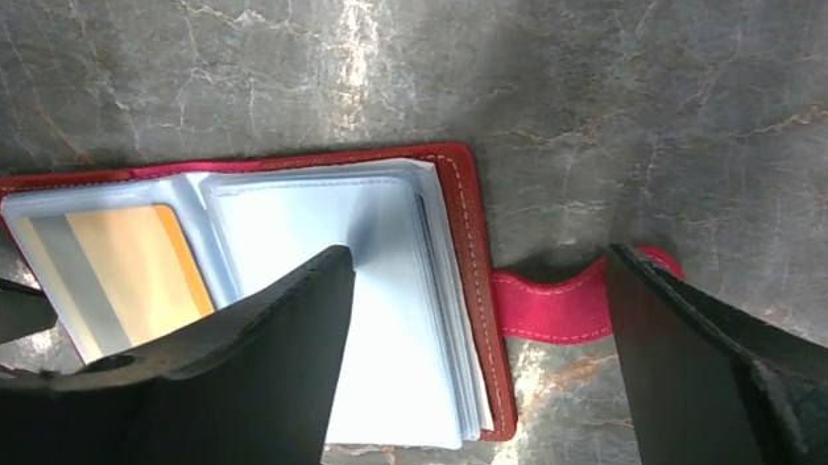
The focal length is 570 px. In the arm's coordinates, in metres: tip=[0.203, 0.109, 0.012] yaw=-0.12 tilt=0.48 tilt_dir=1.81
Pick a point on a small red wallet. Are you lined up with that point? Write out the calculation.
Small red wallet: pixel (452, 161)
Going straight down, the gripper lands at: (484, 241)
Error right in the picture ~ -0.009 m
Error up in the picture ~ 0.023 m
Picture right, in the arm's axes = (cos(yaw), sin(yaw)) = (cos(-0.12), sin(-0.12)) = (0.993, -0.120)
Picture up, in the arm's axes = (-sin(yaw), cos(yaw)) = (0.120, 0.993)
Move = error right * picture right + error up * picture up = -0.009 * (0.993, -0.120) + 0.023 * (0.120, 0.993) = (-0.006, 0.024) m
Goal = tip + move = (0.203, 0.109) + (-0.006, 0.024) = (0.197, 0.133) m
Distance to move = sqrt((-0.006)**2 + 0.024**2) = 0.025 m
Lined up (within 0.02 m)? 0.025 >= 0.02, so no
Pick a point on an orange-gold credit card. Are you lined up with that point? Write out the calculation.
Orange-gold credit card: pixel (111, 260)
Going straight down, the gripper lands at: (484, 241)
Error right in the picture ~ -0.117 m
Error up in the picture ~ -0.014 m
Picture right, in the arm's axes = (cos(yaw), sin(yaw)) = (cos(-0.12), sin(-0.12)) = (0.993, -0.120)
Picture up, in the arm's axes = (-sin(yaw), cos(yaw)) = (0.120, 0.993)
Move = error right * picture right + error up * picture up = -0.117 * (0.993, -0.120) + (-0.014) * (0.120, 0.993) = (-0.118, 0.000) m
Goal = tip + move = (0.203, 0.109) + (-0.118, 0.000) = (0.085, 0.109) m
Distance to move = sqrt((-0.118)**2 + 0.000**2) = 0.118 m
Lined up (within 0.02 m)? 0.118 >= 0.02, so no
